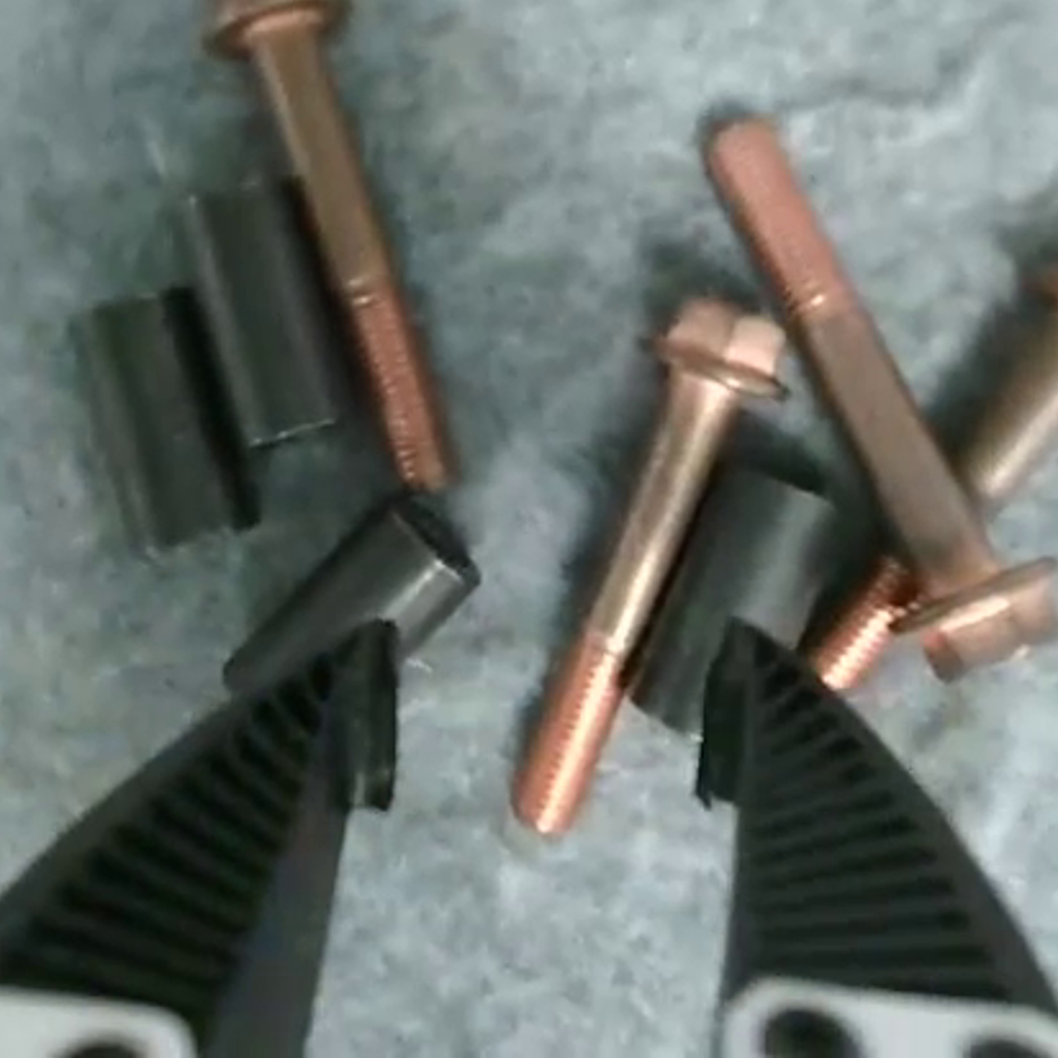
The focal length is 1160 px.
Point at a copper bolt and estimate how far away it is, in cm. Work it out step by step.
Pixel: (717, 350)
Endpoints: (513, 788), (745, 313)
Span in pixels = √((745 - 513)² + (788 - 313)²) = 529 px
True span ≈ 7.1 cm
Depth = focal length × true span / span in pixels = 1160 × 7.1 / 529 = 15.6 cm
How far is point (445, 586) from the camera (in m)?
0.150
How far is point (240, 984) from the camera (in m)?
0.082
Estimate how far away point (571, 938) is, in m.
0.161
